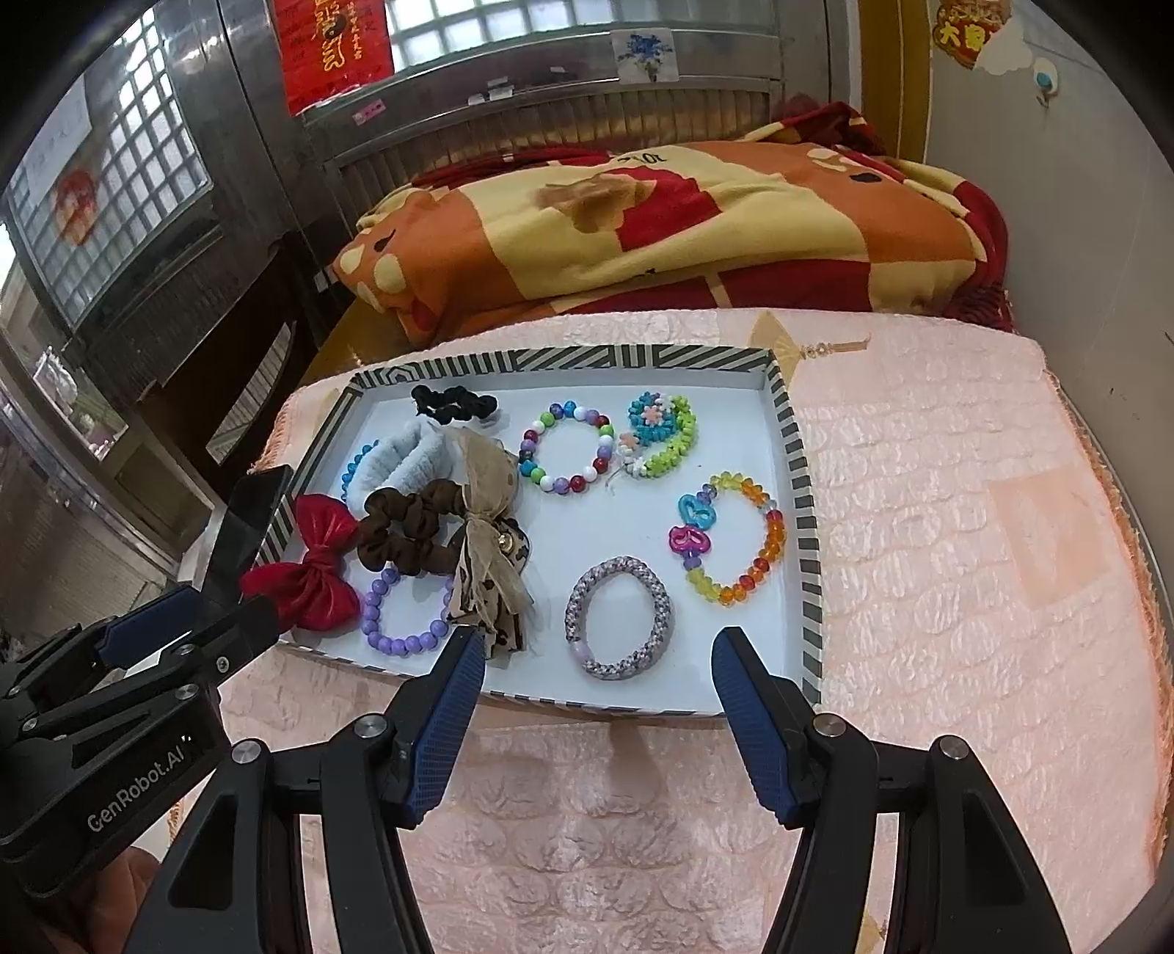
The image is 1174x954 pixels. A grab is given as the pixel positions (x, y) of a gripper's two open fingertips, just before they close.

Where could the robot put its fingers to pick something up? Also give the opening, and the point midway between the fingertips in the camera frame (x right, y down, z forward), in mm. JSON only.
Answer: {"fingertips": [[550, 620], [688, 615]], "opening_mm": 70, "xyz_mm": [14, 50, 224]}

